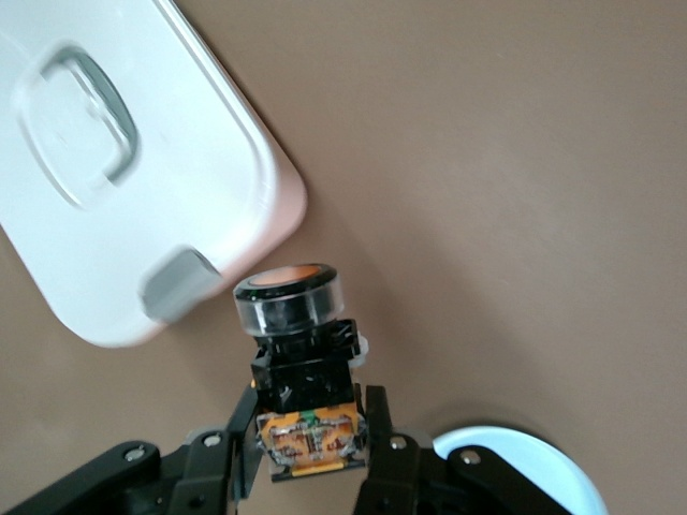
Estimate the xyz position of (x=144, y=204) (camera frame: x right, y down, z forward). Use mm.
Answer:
(-155, -42, 318)

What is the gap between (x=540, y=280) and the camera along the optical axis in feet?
1.271

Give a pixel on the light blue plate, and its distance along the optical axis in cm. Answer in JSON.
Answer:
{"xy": [537, 462], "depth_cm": 39.3}

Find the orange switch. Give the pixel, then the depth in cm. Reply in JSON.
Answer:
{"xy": [297, 354], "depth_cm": 13.4}

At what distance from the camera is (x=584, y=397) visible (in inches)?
15.07

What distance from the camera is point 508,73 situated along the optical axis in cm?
38.4

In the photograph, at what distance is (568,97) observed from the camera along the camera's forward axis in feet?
1.219

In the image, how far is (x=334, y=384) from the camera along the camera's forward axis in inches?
5.22

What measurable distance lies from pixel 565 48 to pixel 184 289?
387 millimetres

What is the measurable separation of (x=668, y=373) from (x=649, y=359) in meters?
0.018

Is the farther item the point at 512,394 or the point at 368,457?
the point at 512,394

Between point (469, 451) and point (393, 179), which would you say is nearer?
point (469, 451)

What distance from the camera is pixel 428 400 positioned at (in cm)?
42.4

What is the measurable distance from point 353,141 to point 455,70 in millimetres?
119

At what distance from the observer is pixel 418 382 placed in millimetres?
426

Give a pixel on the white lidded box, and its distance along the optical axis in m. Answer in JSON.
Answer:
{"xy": [119, 162], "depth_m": 0.323}

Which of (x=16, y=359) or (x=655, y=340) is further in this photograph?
(x=16, y=359)

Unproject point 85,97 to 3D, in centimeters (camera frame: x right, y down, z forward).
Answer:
(-20.9, -13.0, 33.0)

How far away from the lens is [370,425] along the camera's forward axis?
128mm

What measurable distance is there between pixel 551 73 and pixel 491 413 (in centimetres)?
32.6
